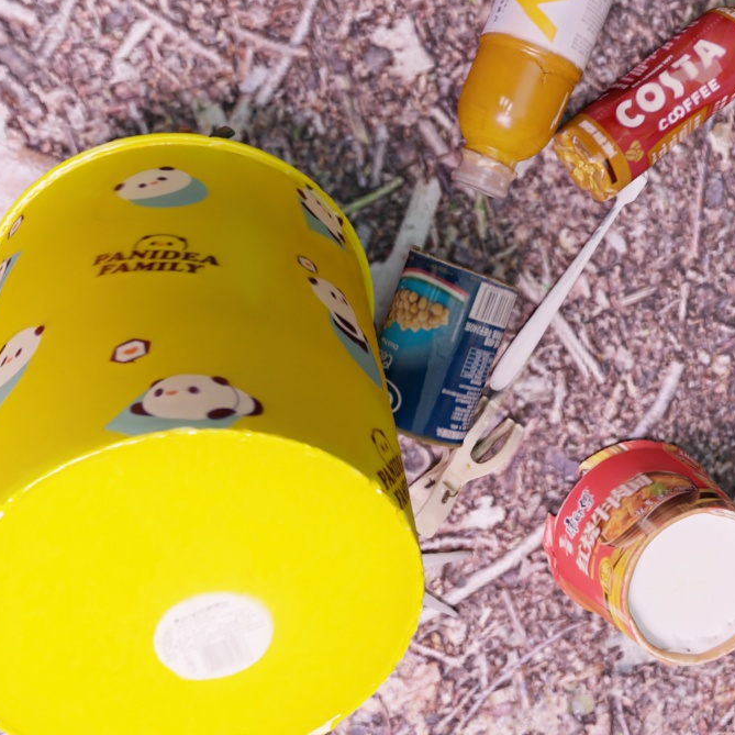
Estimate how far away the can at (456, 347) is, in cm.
64.2
